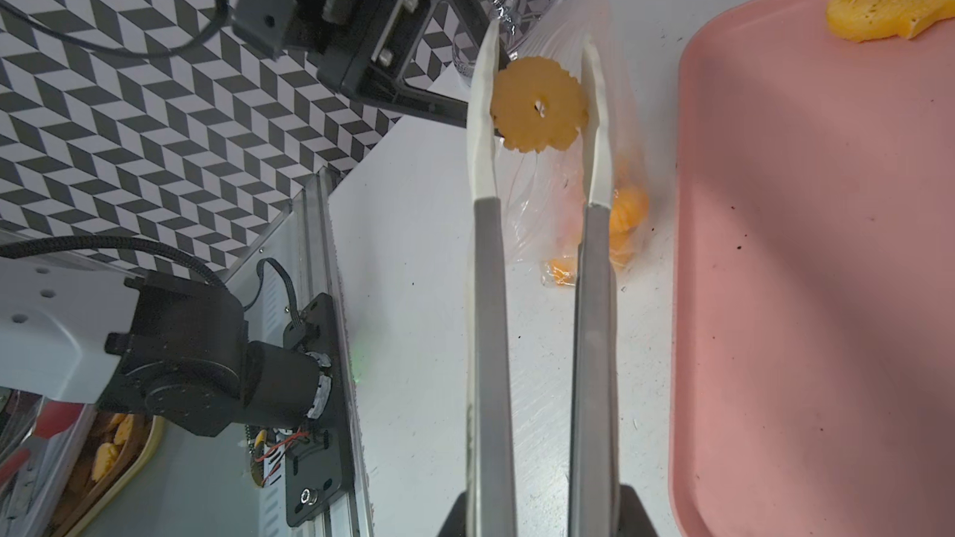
Input: fingertips—the fish-shaped cookie located at (903,8) distance? (Unit: cm) No need to be exact.
Output: 29
